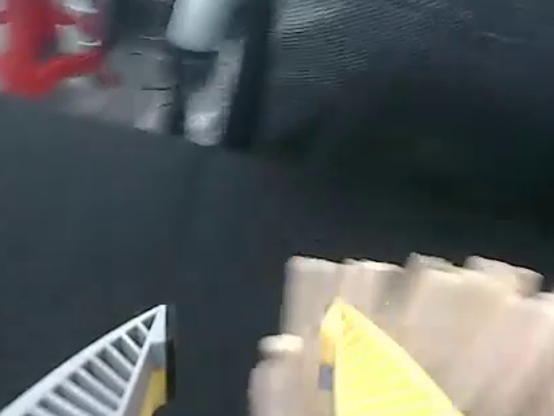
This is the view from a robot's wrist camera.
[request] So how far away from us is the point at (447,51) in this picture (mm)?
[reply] 533
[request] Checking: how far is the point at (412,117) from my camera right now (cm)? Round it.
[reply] 60
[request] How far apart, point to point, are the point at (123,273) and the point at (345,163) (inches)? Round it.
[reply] 13
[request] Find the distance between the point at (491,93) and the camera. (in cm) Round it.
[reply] 57
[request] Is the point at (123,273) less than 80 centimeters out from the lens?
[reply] yes
